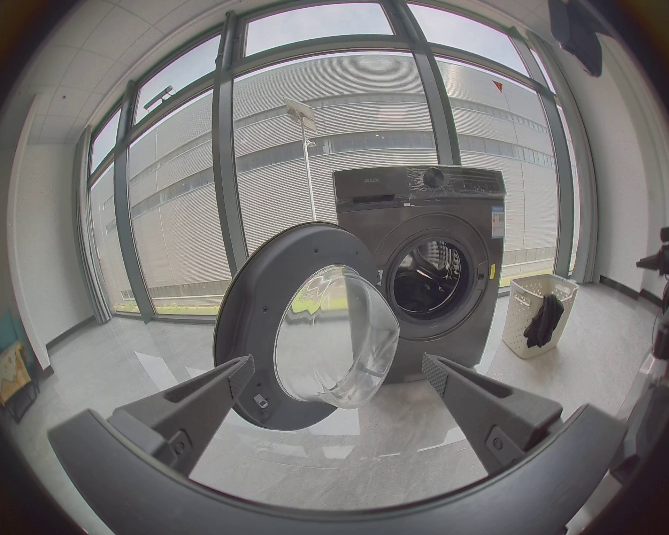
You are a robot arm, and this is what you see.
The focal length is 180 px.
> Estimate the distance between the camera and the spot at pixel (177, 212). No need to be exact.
About 1185 mm.
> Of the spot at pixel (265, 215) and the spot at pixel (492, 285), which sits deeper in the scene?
The spot at pixel (265, 215).
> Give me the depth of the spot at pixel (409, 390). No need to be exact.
About 631 mm.
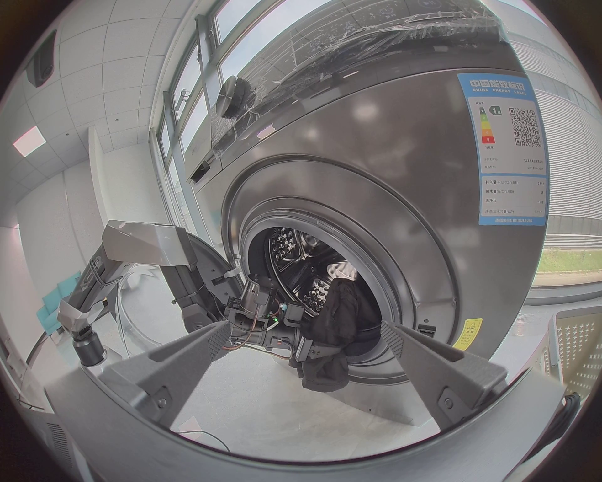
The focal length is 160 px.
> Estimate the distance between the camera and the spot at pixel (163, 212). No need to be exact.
About 2762 mm.
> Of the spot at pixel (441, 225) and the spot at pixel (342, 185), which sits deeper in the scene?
The spot at pixel (342, 185).
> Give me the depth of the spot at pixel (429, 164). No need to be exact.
About 91 mm.
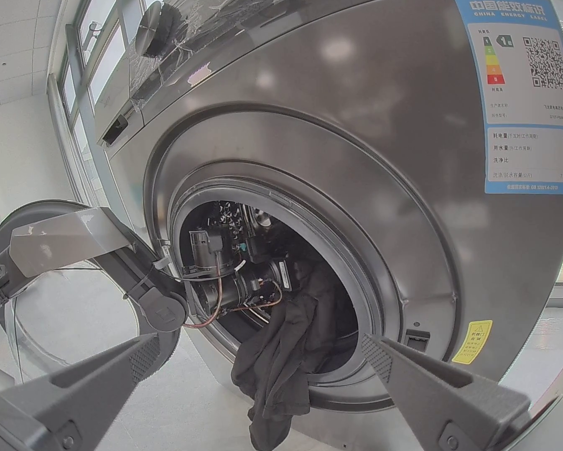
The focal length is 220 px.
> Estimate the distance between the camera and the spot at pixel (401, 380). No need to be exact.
About 71 mm.
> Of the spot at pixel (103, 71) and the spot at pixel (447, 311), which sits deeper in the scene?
The spot at pixel (103, 71).
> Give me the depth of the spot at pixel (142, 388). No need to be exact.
About 576 mm.
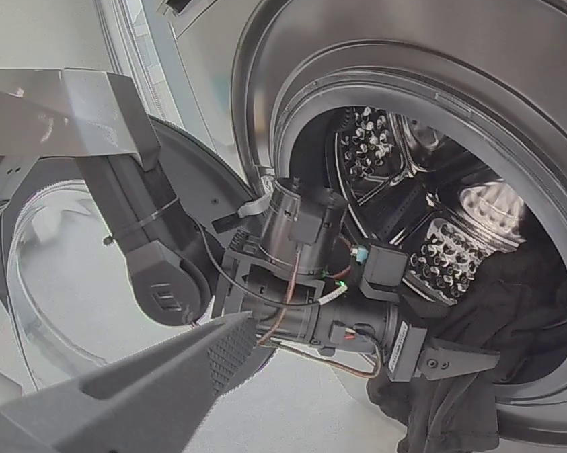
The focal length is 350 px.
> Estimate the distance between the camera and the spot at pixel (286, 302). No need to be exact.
About 255 mm.
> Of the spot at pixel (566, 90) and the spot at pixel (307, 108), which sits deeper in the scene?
The spot at pixel (307, 108).
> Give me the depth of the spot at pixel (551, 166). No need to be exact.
About 124 mm.
